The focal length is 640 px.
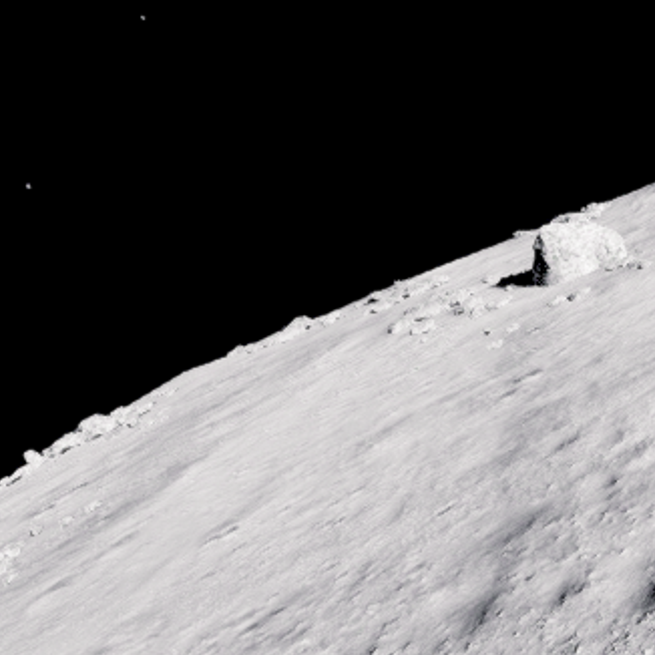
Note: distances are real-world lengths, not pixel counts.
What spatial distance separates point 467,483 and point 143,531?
9.88m

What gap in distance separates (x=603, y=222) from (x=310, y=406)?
19495mm

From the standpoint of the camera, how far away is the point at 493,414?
14226mm

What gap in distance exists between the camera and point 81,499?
79.8 ft

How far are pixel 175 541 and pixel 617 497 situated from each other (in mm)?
11057

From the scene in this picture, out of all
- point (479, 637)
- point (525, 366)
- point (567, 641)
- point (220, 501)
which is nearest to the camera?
point (567, 641)

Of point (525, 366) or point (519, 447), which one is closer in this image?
point (519, 447)

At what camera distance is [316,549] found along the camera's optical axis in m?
12.6

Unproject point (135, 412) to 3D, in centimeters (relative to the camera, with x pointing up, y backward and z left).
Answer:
(-363, -3221, 848)

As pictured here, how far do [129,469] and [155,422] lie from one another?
489cm

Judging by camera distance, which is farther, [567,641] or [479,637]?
[479,637]

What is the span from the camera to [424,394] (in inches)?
702

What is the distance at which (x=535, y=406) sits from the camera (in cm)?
1350

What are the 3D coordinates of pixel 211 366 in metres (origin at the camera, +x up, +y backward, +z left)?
(-1.81, -35.88, 5.77)

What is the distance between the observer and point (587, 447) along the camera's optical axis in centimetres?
1064

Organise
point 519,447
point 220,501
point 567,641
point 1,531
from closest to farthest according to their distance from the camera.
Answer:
point 567,641 < point 519,447 < point 220,501 < point 1,531

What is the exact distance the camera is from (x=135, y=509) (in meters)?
20.5

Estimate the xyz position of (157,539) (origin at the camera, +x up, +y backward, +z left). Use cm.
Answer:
(-493, -1732, 389)

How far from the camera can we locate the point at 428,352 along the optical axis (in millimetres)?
21424

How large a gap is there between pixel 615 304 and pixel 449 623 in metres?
12.1

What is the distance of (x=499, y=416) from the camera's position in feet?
45.8

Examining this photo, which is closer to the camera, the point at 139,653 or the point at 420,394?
the point at 139,653

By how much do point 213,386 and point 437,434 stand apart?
59.5 feet
